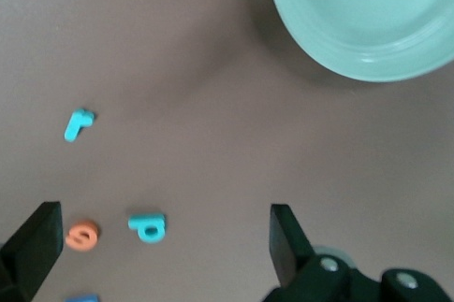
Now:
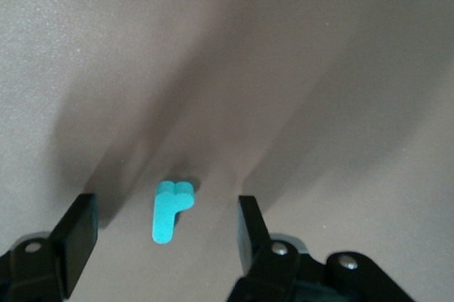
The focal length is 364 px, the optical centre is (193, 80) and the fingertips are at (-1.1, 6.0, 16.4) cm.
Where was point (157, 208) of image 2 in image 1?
[71, 121]
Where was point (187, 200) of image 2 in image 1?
[89, 120]
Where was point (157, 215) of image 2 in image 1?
[69, 125]
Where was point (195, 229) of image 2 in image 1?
[89, 138]
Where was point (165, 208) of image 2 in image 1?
[74, 122]
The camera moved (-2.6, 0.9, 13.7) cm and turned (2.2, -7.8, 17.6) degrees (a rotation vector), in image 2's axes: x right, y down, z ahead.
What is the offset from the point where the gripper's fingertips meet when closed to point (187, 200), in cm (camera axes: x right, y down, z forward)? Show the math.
In image 1: (89, 120)
Lens distortion: small
With the camera's turn undone = (89, 120) rotated by (-2.2, 7.8, -17.6) degrees = (158, 154)
Shift in y = 154 - 200 = -46 px
Pixels from centre = 154 - 80 = 74 px
Depth = (focal length * move down - pixels from centre * move ahead) / shift = (364 * 0.9 - 74 * 13.7) / (-46) = (327.6 - 1013.8) / (-46) = -686.2 / (-46) = 14.9 cm
Right of the camera = (x - centre x) * depth / focal length = (187 - 193) * 14.9 / 364 = -0.2 cm
Down from the camera = (y - centre y) * depth / focal length = (200 - 80) * 14.9 / 364 = 4.9 cm
Offset = (right, down, depth) - fingertips = (-0.2, 4.9, 14.9) - (-1.1, 6.0, 16.4) = (0.9, -1.1, -1.5) cm
If I closed now, would that point be between the fingertips? maybe
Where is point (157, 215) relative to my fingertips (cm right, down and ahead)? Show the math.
In image 1: (69, 125)
Lens distortion: small
With the camera's turn undone = (69, 125) rotated by (-2.2, 7.8, -17.6) degrees = (141, 164)
Shift in y = 164 - 215 = -51 px
Pixels from centre = 164 - 80 = 84 px
Depth = (focal length * move down - pixels from centre * move ahead) / shift = (364 * 0.9 - 84 * 13.7) / (-51) = (327.6 - 1150.8) / (-51) = -823.2 / (-51) = 16.1 cm
Right of the camera = (x - centre x) * depth / focal length = (157 - 193) * 16.1 / 364 = -1.6 cm
Down from the camera = (y - centre y) * depth / focal length = (215 - 80) * 16.1 / 364 = 6.0 cm
Offset = (right, down, depth) - fingertips = (-1.6, 6.0, 16.1) - (-1.1, 6.0, 16.4) = (-0.5, 0.0, -0.3) cm
If I closed now, would that point be between the fingertips? yes
